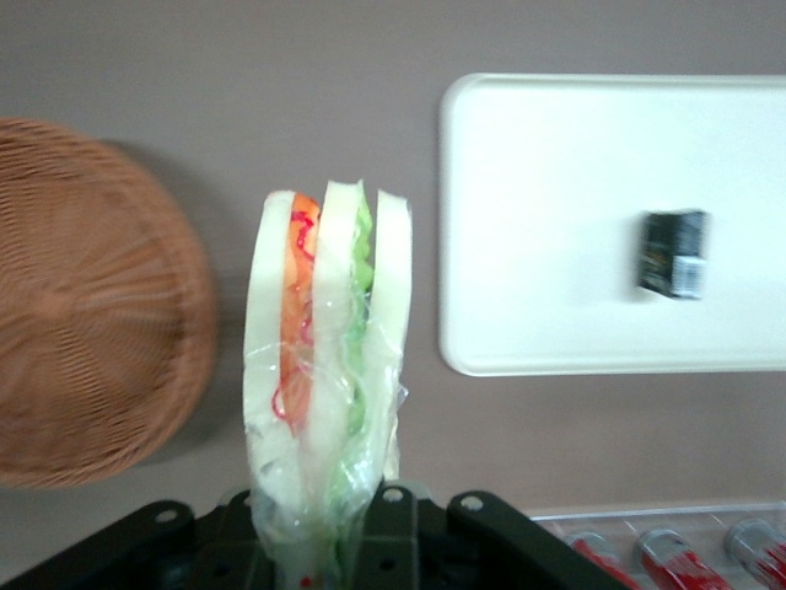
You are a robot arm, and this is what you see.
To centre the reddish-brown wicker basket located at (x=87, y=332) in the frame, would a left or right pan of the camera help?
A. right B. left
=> B.
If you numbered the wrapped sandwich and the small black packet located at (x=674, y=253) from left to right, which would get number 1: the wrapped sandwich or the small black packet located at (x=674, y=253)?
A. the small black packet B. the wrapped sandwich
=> B.
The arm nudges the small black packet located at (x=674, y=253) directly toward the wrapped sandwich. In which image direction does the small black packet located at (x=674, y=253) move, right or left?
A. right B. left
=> B.
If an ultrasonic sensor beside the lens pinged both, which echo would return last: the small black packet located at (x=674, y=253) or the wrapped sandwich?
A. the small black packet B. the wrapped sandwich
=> A.
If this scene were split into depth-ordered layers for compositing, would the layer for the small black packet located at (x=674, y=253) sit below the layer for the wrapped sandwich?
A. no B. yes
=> B.
